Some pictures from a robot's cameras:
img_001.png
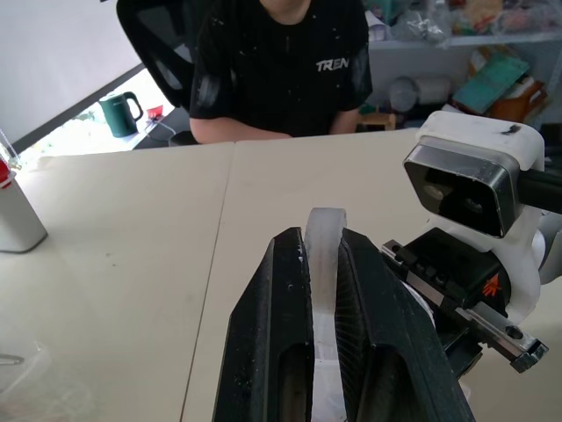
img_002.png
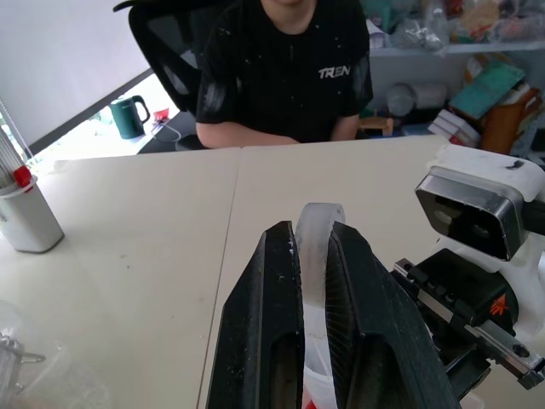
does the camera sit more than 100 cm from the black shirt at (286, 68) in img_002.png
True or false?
false
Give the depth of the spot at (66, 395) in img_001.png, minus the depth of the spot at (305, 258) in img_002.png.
18.6 cm
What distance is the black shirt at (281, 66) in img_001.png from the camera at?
79.5 cm
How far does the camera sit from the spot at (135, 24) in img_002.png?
91.9 cm
